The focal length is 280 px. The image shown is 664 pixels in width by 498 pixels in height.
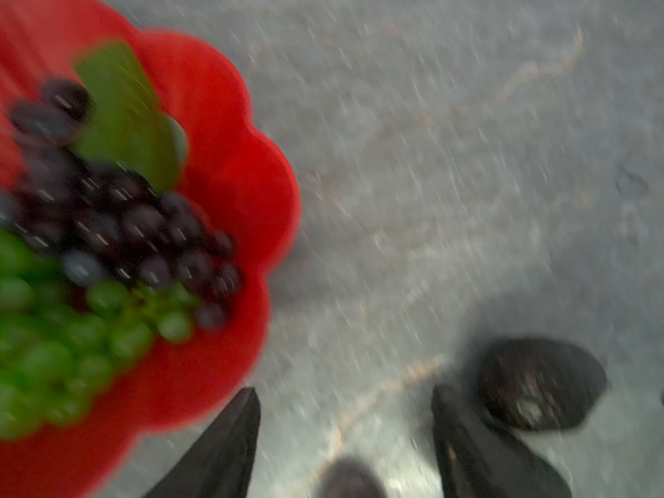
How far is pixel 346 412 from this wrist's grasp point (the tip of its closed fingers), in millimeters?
119

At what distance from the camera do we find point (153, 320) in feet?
0.535

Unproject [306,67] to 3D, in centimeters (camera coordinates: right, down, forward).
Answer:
(-2.3, -15.2, 24.9)

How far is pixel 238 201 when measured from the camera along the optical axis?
0.193 m

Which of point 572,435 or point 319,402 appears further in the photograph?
point 572,435

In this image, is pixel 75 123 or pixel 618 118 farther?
pixel 618 118

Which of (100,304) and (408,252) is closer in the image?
(100,304)

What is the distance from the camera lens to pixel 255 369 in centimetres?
19.3

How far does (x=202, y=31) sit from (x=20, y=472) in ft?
0.948

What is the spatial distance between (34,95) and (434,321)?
31.1 cm

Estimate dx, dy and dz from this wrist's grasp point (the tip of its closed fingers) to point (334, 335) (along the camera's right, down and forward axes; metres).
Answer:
(0.001, 0.009, 0.112)

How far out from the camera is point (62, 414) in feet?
0.466

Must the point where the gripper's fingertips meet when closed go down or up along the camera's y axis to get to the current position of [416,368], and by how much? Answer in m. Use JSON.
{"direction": "down", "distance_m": 0.035}

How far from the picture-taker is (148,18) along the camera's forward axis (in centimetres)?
23.1

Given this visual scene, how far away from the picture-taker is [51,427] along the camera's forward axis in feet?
0.474

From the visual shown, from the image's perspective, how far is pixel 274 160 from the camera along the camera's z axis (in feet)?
0.567

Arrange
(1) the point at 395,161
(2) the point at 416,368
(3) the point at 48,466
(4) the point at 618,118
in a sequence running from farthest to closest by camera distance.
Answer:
1. (4) the point at 618,118
2. (1) the point at 395,161
3. (2) the point at 416,368
4. (3) the point at 48,466

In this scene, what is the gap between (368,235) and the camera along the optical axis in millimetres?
227

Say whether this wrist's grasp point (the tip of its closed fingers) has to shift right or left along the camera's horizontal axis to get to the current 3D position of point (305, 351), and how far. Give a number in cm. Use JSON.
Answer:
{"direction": "left", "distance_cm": 2.0}

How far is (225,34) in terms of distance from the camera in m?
0.241

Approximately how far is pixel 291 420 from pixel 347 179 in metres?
0.173

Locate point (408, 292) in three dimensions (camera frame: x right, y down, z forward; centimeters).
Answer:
(6.2, 3.2, 22.4)

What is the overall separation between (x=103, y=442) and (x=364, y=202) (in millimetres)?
208

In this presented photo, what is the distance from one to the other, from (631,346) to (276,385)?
0.321 m

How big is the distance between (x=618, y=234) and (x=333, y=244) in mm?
296

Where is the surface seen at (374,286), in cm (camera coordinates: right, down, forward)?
(3.4, 2.8, 22.0)

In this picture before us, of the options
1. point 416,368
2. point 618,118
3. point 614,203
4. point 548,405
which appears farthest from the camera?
point 618,118
